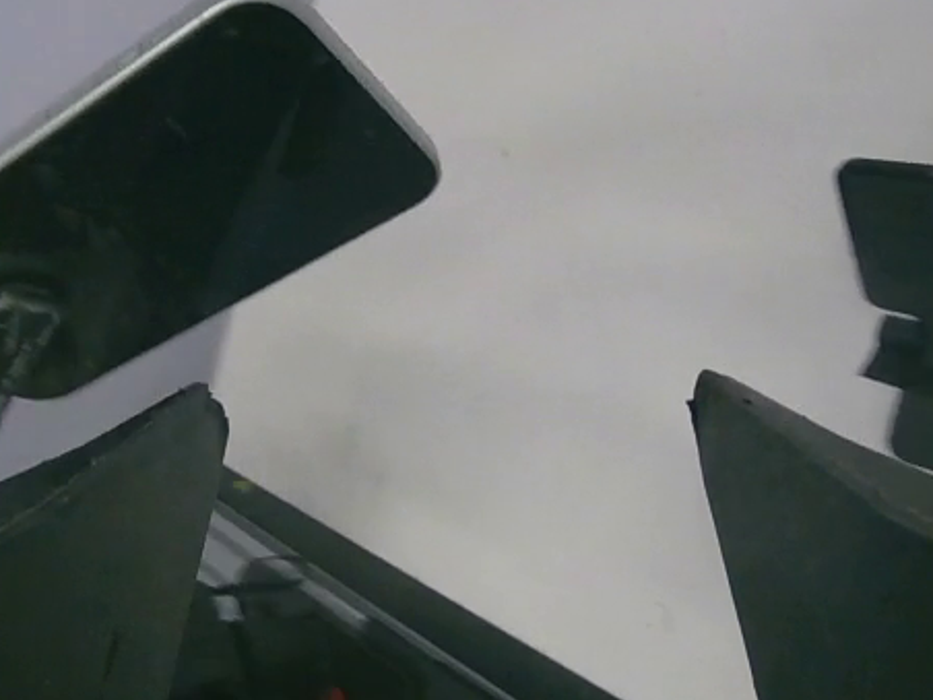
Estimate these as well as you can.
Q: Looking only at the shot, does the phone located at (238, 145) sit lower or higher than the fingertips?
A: higher
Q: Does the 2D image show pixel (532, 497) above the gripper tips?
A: no
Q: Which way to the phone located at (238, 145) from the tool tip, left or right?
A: left
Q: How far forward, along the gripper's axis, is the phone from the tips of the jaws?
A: 5.8 cm
